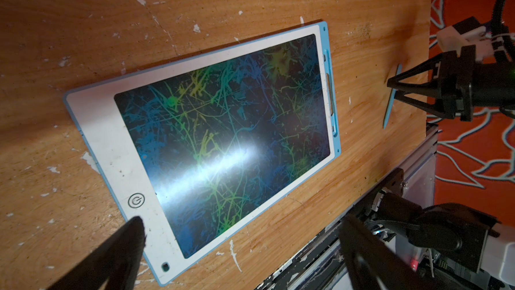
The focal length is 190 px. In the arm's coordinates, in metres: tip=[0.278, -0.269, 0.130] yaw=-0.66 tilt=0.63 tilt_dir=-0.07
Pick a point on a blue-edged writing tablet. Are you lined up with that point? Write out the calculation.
Blue-edged writing tablet: at (217, 134)
Spot straight below the gripper: (183, 160)
Gap right in the picture ≈ 0.035 m
Gap up in the picture ≈ 0.021 m
Picture right, in the arm's axes = (cos(yaw), sin(yaw)) = (cos(-0.66), sin(-0.66)) = (0.790, -0.613)
Picture up, in the arm's axes = (-sin(yaw), cos(yaw)) = (0.613, 0.790)
Move = gap right × picture right + gap up × picture up = 0.035 × (0.790, -0.613) + 0.021 × (0.613, 0.790) = (0.041, -0.005) m
Target = tip + move = (0.278, -0.269) + (0.041, -0.005) = (0.319, -0.274) m
Length of the move = √(0.041² + (-0.005)²) = 0.041 m
Lined up (within 0.02 m)? 0.041 ≥ 0.02, so no
